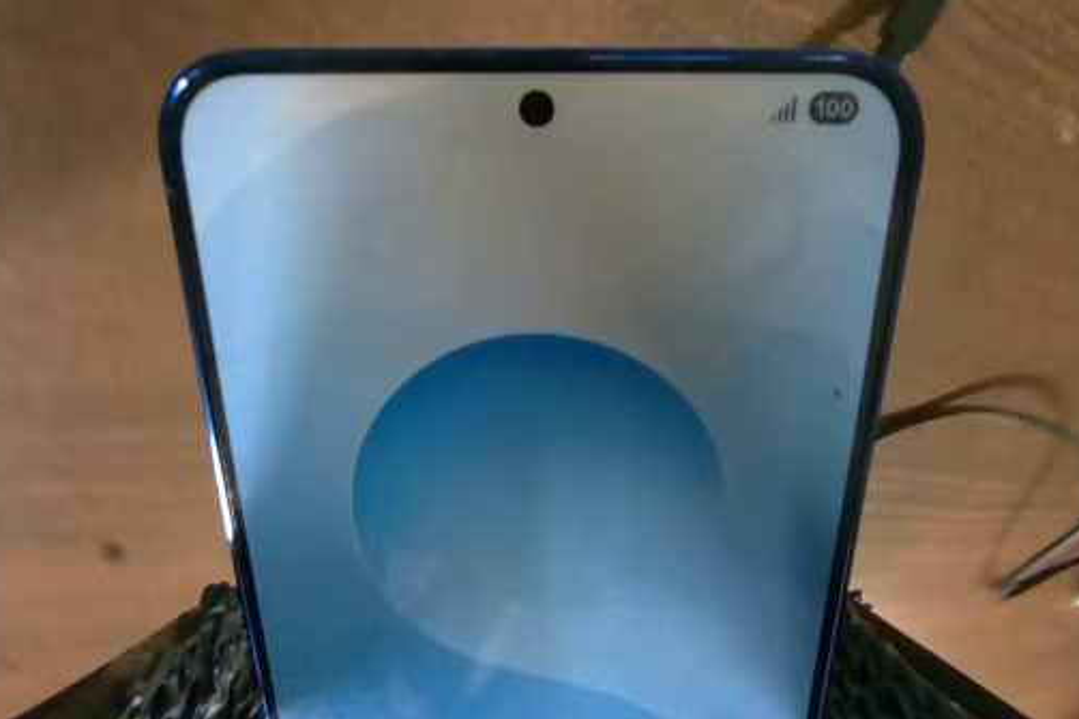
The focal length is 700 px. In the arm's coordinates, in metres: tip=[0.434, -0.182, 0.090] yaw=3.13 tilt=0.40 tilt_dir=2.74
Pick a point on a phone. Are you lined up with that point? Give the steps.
Phone: at (543, 254)
Where the gripper would land: (549, 634)
Error right in the image ≈ 0.001 m
Error up in the image ≈ 0.052 m
Image right, in the arm's axes = (cos(yaw), sin(yaw)) = (cos(3.13), sin(3.13)) = (-1.000, 0.012)
Image up, in the arm's axes = (-sin(yaw), cos(yaw)) = (-0.012, -1.000)
Move = error right × image right + error up × image up = 0.001 × (-1.000, 0.012) + 0.052 × (-0.012, -1.000) = (-0.002, -0.052) m
Goal = tip + move = (0.434, -0.182) + (-0.002, -0.052) = (0.432, -0.234) m
Length of the move = √((-0.002)² + (-0.052)²) = 0.052 m
Lined up (within 0.02 m)? 0.052 ≥ 0.02, so no
